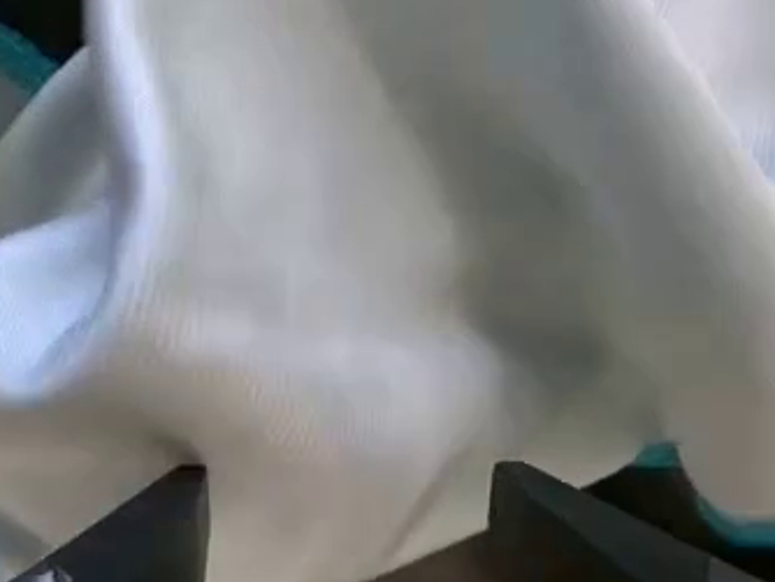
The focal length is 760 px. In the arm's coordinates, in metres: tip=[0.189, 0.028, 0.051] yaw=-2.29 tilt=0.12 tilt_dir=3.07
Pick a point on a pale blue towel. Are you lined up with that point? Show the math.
Pale blue towel: at (370, 265)
Spot straight below the gripper: (362, 464)
Error right in the picture ≈ 0.002 m
Error up in the picture ≈ 0.026 m
Picture right, in the arm's axes = (cos(yaw), sin(yaw)) = (cos(-2.29), sin(-2.29)) = (-0.659, -0.752)
Picture up, in the arm's axes = (-sin(yaw), cos(yaw)) = (0.752, -0.659)
Move = error right * picture right + error up * picture up = 0.002 * (-0.659, -0.752) + 0.026 * (0.752, -0.659) = (0.018, -0.019) m
New position = tip + move = (0.189, 0.028) + (0.018, -0.019) = (0.207, 0.009) m
Length of the move = sqrt(0.018^2 + (-0.019)^2) = 0.026 m
Lined up (within 0.02 m)? 0.026 >= 0.02, so no
